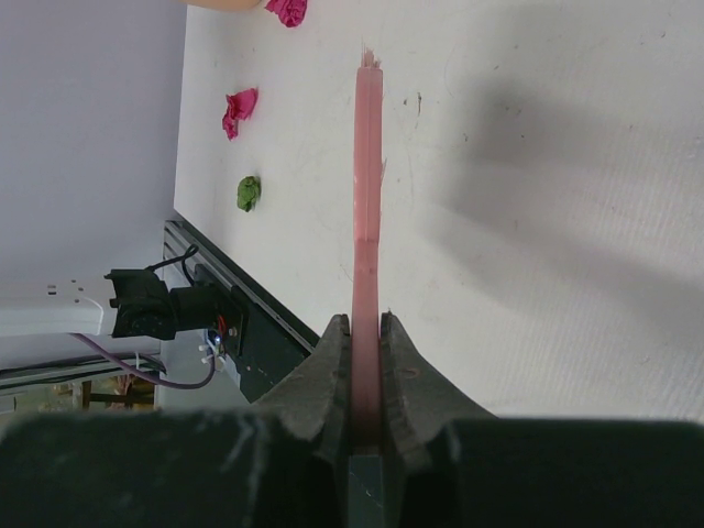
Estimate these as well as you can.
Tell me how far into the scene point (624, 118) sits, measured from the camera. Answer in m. ~0.234 m.
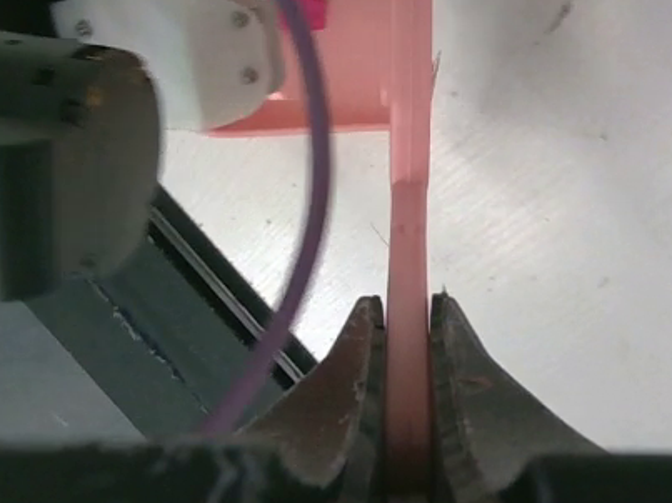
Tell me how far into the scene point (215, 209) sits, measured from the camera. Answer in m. ~0.418 m.
